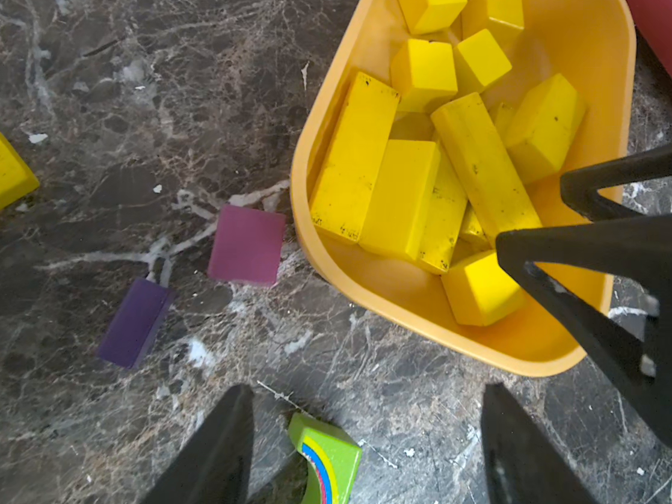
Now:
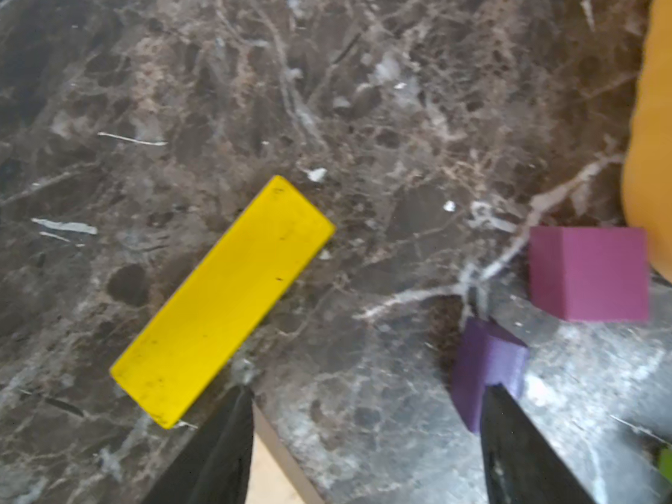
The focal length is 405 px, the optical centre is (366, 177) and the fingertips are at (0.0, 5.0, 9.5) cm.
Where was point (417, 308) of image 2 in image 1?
[102, 268]
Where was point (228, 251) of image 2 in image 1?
out of view
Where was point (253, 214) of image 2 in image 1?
out of view
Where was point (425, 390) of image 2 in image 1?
[88, 343]
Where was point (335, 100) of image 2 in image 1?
[76, 84]
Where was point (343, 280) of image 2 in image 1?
[34, 232]
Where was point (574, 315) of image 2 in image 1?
[216, 276]
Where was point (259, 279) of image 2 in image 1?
out of view
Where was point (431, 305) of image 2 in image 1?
[116, 267]
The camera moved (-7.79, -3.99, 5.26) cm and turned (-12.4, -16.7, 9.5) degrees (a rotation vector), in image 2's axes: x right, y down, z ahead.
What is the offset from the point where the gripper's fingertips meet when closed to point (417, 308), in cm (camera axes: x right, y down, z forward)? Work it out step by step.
Match in image 1: (102, 268)
Lens distortion: small
Without the rotation = (102, 268) rotated by (12.4, 16.7, -9.5) degrees = (260, 200)
Parallax in x = 260 - 417 = -157 px
Pixels from centre = 260 - 366 = -106 px
Depth = (focal length × move right - pixels from centre × move ahead) / parallax = (405 × (-7.79) - (-106) × 5.26) / (-157) = (-3154.95 - (-557.56)) / (-157) = -2597.39 / (-157) = 16.5 cm
Right of the camera ≈ 2.1 cm
Down from the camera ≈ 5.0 cm
From the fingertips = (right, down, depth) - fingertips = (2.1, 5.0, 16.5) - (0.0, 5.0, 9.5) = (2.1, 0.0, 7.0) cm
Is that point where the fingertips would close? no
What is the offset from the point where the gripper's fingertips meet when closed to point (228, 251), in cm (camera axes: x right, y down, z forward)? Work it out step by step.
Match in image 1: out of view, so can't triangulate
Depth ≈ 15.0 cm
Right of the camera = (x - centre x) × depth / focal length = (228 - 366) × 15.0 / 405 = -5.1 cm
Down from the camera = (y - centre y) × depth / focal length = (251 - 177) × 15.0 / 405 = 2.7 cm
From the fingertips = (right, down, depth) - fingertips = (-5.1, 2.7, 15.0) - (0.0, 5.0, 9.5) = (-5.1, -2.3, 5.5) cm
Is that point where the fingertips would close? no
